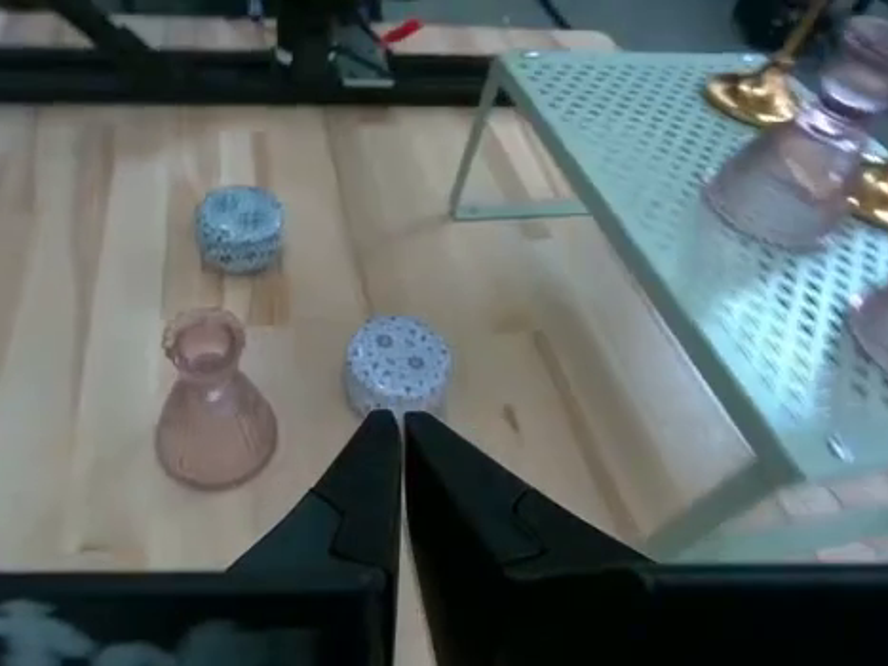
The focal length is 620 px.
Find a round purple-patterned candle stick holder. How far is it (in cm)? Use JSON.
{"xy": [398, 358], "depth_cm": 35.8}
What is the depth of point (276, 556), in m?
0.061
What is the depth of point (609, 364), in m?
0.426
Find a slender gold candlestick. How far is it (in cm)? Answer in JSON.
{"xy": [752, 96], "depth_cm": 38.9}
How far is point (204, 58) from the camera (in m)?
0.602
